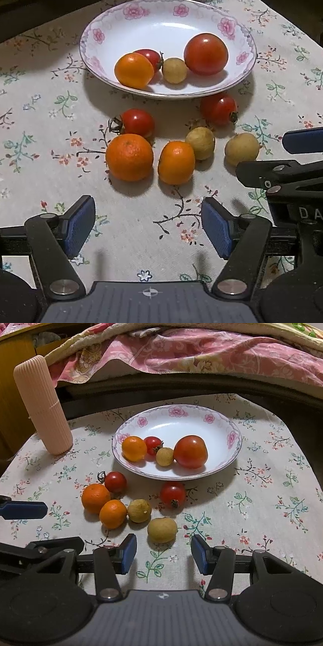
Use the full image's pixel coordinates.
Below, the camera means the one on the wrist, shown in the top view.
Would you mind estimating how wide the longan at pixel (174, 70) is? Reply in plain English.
It's about 2.5 cm across.
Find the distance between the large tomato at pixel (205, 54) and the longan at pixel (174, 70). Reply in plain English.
About 3.4 cm, straight-line.
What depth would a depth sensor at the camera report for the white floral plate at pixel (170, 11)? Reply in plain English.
Close to 33.8 cm.
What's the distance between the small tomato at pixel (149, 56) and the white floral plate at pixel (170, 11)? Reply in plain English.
It comes to 11.2 cm.
